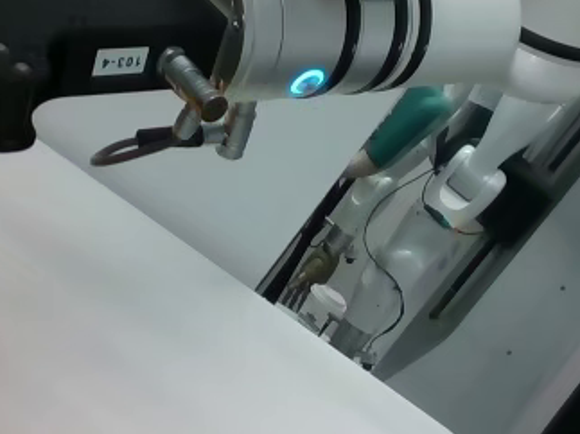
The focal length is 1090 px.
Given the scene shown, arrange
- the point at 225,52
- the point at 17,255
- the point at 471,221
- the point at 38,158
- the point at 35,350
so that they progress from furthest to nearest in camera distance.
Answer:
the point at 471,221, the point at 38,158, the point at 17,255, the point at 35,350, the point at 225,52

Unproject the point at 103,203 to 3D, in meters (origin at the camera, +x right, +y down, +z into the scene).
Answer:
(-0.131, -0.009, 0.765)

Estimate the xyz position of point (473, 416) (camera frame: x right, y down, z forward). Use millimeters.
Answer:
(346, 378, 2106)

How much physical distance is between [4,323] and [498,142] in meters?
1.415

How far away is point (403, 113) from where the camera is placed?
5.281 ft

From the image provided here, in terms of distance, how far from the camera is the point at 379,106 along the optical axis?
793mm

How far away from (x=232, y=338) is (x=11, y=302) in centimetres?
18.1

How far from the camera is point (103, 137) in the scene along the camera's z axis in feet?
2.647

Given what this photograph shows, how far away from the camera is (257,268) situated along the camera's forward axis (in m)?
0.831

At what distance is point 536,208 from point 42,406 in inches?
61.52

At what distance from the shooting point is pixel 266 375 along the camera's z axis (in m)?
0.685

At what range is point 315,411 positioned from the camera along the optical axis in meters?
0.686

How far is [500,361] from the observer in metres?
2.070

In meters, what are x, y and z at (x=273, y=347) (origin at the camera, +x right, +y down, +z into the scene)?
(-0.011, 0.087, 0.735)

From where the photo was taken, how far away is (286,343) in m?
0.756

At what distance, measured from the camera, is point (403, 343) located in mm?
2075

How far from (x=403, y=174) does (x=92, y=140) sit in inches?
54.46

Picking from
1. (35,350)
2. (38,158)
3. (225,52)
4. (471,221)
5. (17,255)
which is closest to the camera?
(225,52)

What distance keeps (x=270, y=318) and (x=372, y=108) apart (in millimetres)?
169

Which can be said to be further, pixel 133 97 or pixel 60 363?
pixel 133 97

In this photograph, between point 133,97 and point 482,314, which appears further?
point 482,314

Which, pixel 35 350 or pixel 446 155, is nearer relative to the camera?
pixel 35 350

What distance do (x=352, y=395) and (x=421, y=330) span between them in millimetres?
1333
